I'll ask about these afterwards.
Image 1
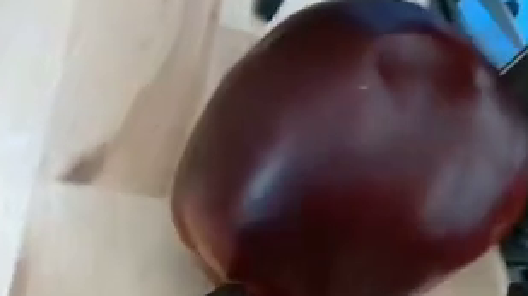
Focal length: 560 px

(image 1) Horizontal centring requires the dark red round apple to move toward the left.
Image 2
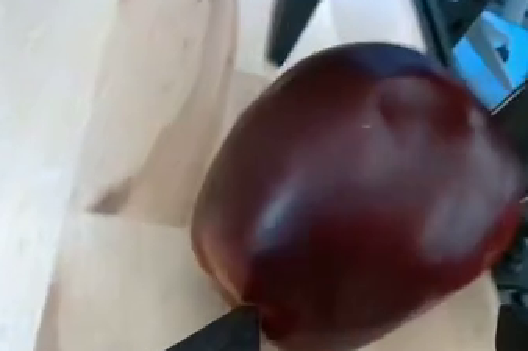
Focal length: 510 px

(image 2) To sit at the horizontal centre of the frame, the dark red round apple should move left.
